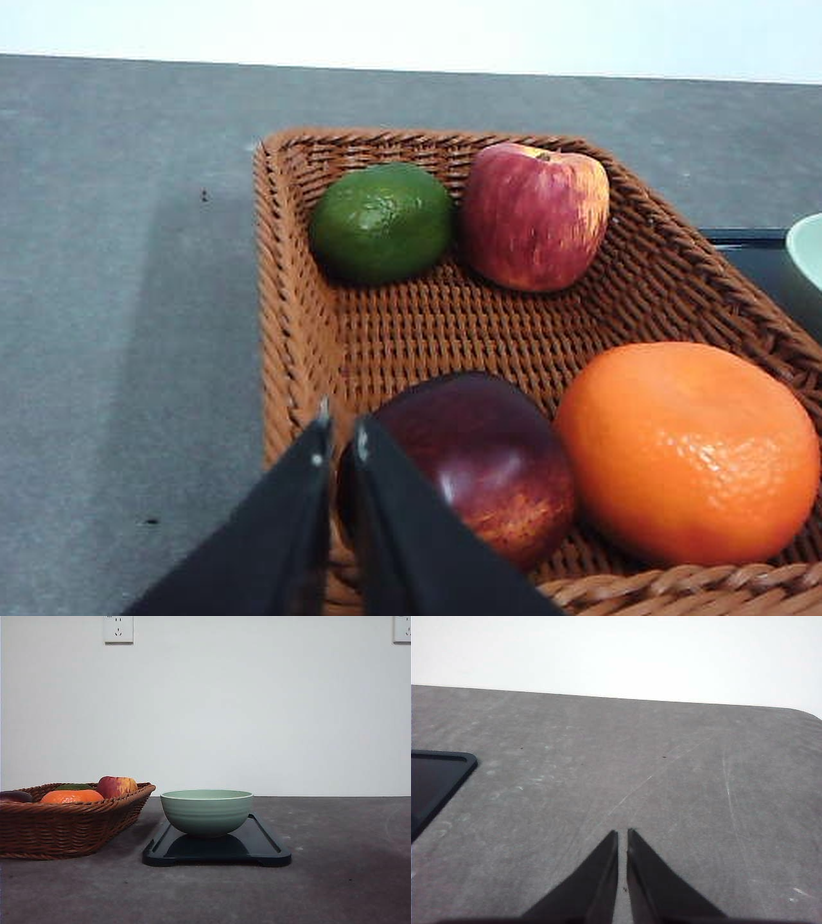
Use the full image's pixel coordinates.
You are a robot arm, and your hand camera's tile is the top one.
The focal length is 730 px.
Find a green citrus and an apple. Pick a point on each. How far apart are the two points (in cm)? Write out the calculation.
Green citrus: at (381, 223), depth ≈ 33.9 cm
Apple: at (536, 216), depth ≈ 33.6 cm
Offset across the image ≈ 7.1 cm
Depth offset = 33.9 - 33.6 = 0.3 cm
Distance = √(offset across the image² + depth offset²) = √(7.1² + 0.3²) = 7.1 cm
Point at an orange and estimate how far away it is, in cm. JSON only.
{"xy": [687, 452], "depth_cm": 21.0}
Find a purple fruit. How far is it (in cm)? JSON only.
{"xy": [478, 465], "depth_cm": 19.8}
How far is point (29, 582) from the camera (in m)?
0.232
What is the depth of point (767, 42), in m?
0.767
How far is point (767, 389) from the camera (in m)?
0.227
